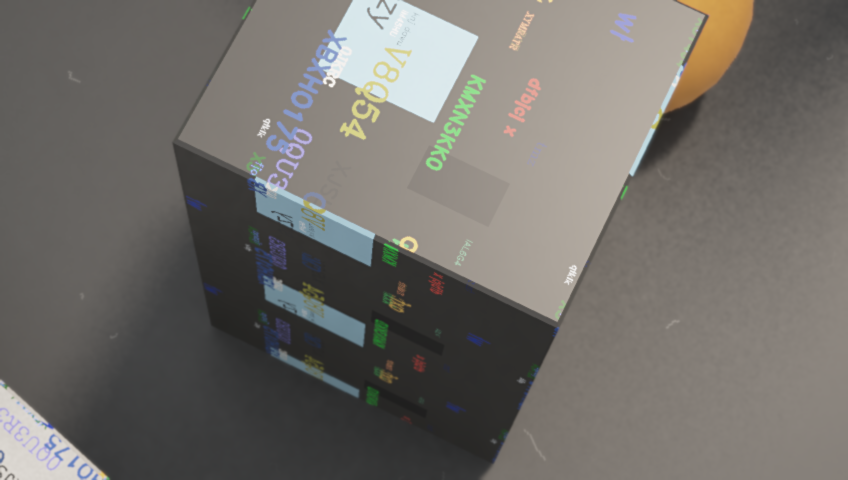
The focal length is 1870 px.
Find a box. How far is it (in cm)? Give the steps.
Position in the image: (421, 187)
Edge pixels: (221, 56), (601, 239)
Apparent span = √((601 - 221)² + (239 - 56)²) = 422 px
True span ≈ 7.6 cm
Distance = focal length × true span / apparent span = 1870 × 7.6 / 422 = 33.7 cm
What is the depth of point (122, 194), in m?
0.464
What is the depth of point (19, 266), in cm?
45.7
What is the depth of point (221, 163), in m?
0.332
